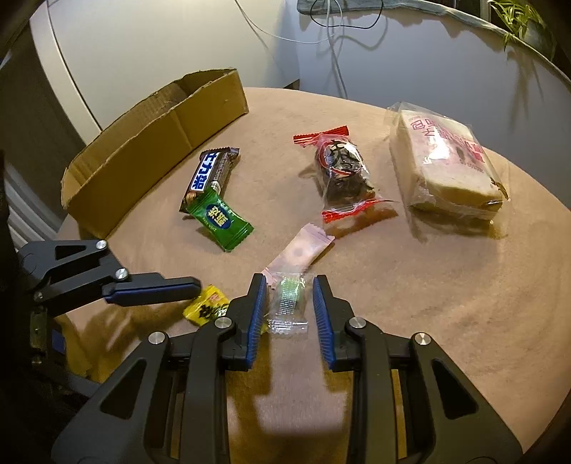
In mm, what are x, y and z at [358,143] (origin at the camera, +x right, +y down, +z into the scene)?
(69, -79, 193)

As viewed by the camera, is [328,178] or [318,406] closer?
[318,406]

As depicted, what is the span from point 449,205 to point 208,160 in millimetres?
198

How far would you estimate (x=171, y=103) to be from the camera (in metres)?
0.30

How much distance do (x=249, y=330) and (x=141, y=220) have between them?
171 millimetres

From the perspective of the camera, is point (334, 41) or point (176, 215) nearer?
point (176, 215)

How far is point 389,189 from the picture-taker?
156 millimetres

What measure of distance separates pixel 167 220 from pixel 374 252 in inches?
6.62

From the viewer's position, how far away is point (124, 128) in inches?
10.20

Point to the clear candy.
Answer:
(287,303)

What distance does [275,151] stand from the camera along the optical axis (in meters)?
0.20

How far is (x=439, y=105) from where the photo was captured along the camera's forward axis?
43.4 centimetres

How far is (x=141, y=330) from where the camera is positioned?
118 mm

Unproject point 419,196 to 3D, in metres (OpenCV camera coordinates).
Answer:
(0.089, -0.019, 0.127)

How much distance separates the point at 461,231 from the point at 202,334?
0.565 ft

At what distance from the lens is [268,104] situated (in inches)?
10.63

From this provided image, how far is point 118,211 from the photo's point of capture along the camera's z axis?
0.597ft

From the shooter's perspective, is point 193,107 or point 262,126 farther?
point 262,126
